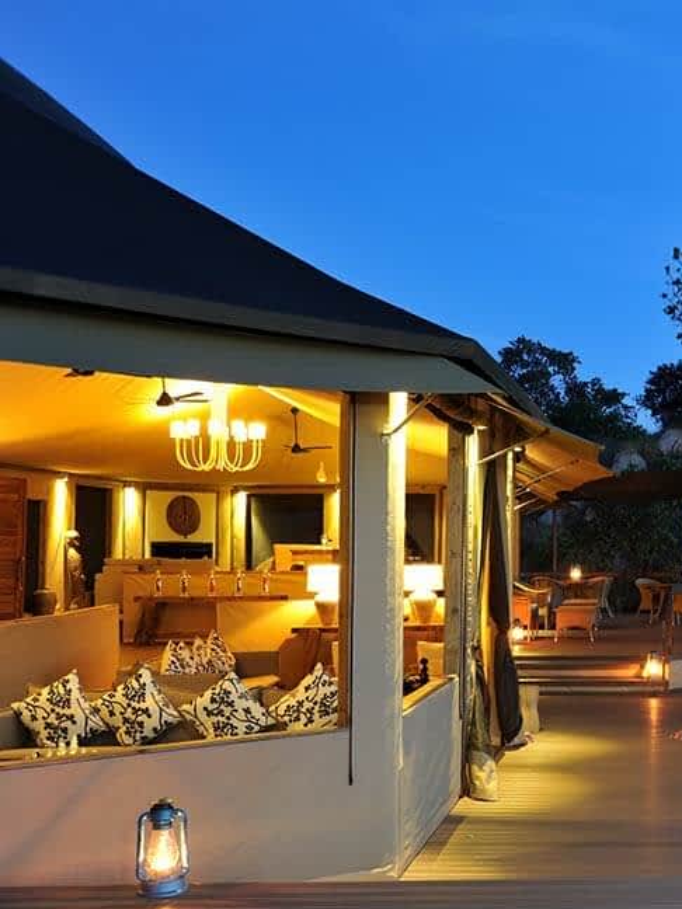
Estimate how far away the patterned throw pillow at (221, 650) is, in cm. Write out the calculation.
Opposite edges: (210, 632), (233, 671)
Actual size ~ 34.1 cm
Size in pixels = sqrt((233 - 210)**2 + (671 - 632)**2) = 45 px
Focal length ~ 1190 px
Depth = focal length * actual size / size in pixels = 1190 * 34.1 / 45 = 901.8 cm
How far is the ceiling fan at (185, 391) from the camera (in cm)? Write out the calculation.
Opposite edges: (158, 393), (209, 399)
Actual size ~ 35.1 cm
Size in pixels = sqrt((209 - 158)**2 + (399 - 393)**2) = 51 px
Depth = focal length * actual size / size in pixels = 1190 * 35.1 / 51 = 819.0 cm
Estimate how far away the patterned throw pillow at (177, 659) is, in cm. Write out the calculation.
Opposite edges: (159, 668), (195, 668)
Actual size ~ 26.4 cm
Size in pixels = 195 - 159 = 36 px
Depth = focal length * actual size / size in pixels = 1190 * 26.4 / 36 = 872.7 cm
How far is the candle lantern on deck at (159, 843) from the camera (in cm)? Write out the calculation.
Opposite edges: (162, 799), (162, 899)
Actual size ~ 34.1 cm
Size in pixels = 899 - 799 = 100 px
Depth = focal length * actual size / size in pixels = 1190 * 34.1 / 100 = 405.8 cm
